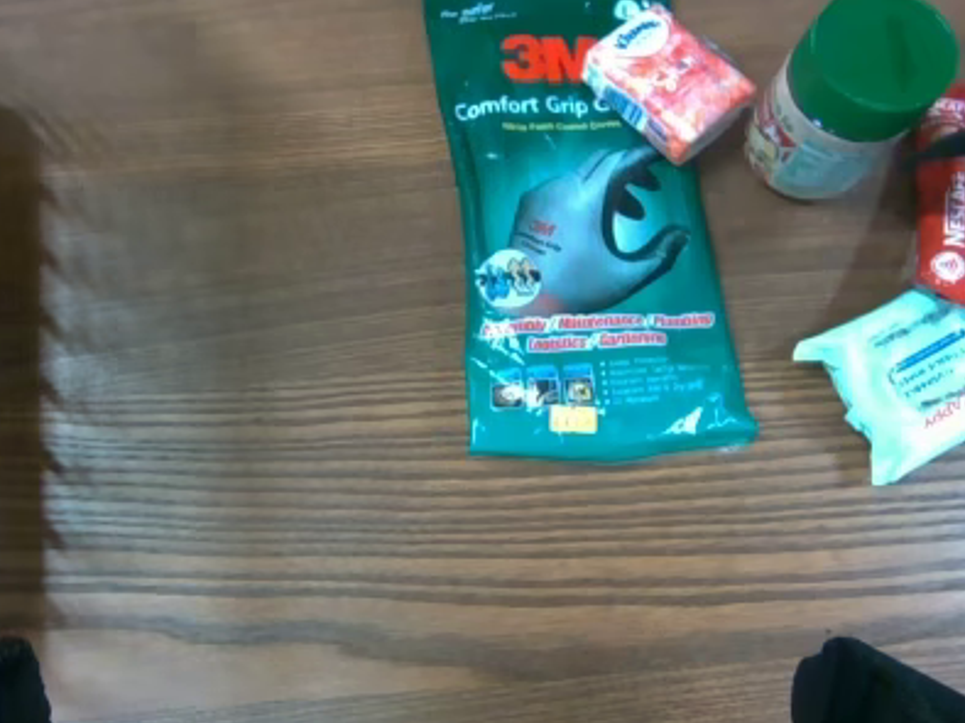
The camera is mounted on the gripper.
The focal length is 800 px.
<question>Which side of the photo is the jar not on, right or left?</question>
<answer>left</answer>
<question>To centre the jar, which direction would be counterproductive to pan, right or left?</question>
<answer>left</answer>
<question>Which way should the red packet near column 946, row 214 slide to get closer to the centre of the photo, right or left?</question>
<answer>left</answer>
